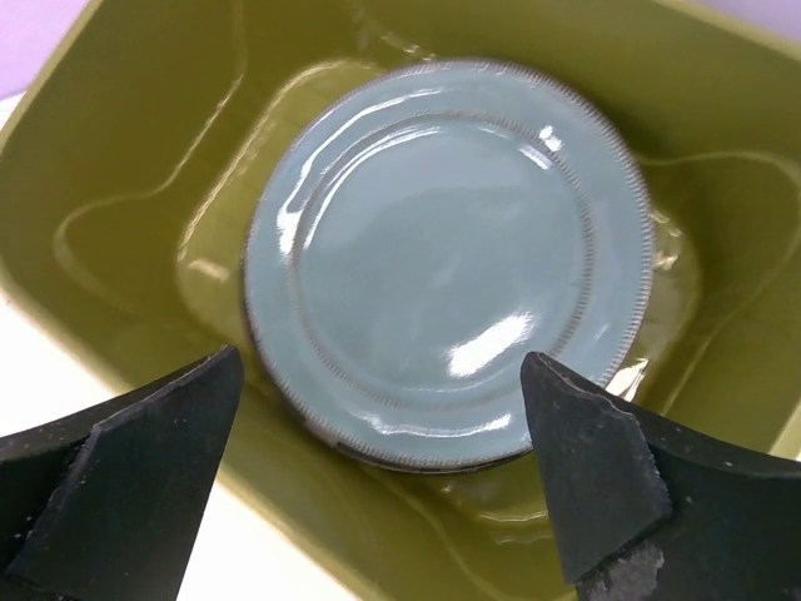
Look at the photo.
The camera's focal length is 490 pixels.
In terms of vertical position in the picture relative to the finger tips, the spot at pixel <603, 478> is further down.
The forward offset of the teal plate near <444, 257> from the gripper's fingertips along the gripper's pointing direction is 4.3 inches.
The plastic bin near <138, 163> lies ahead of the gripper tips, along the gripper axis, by 7.9 inches.
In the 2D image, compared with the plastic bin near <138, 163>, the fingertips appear lower.
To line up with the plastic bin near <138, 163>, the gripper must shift left.
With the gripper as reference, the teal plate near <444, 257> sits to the right.
